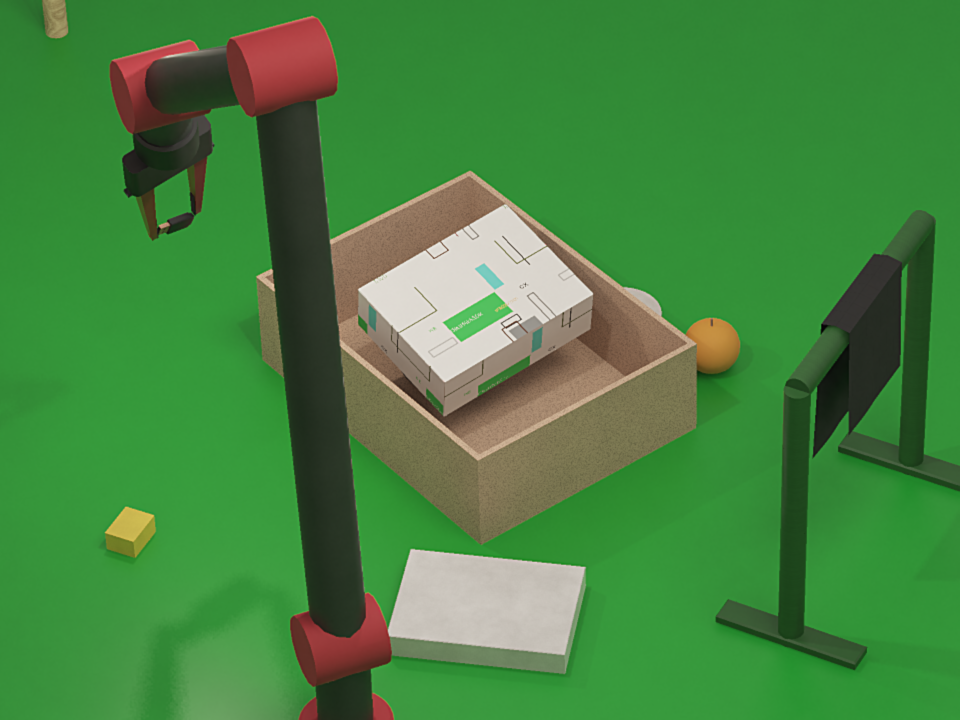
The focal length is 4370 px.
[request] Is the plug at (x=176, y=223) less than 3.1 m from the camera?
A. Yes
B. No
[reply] B
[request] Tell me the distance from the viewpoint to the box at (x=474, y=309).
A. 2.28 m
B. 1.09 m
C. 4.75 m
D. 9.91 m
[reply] C
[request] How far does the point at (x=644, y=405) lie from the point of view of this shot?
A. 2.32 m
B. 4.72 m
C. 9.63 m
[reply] B
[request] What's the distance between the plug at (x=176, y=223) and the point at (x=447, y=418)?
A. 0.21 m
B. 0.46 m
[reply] B
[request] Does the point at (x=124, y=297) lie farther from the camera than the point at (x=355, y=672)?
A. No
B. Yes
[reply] B
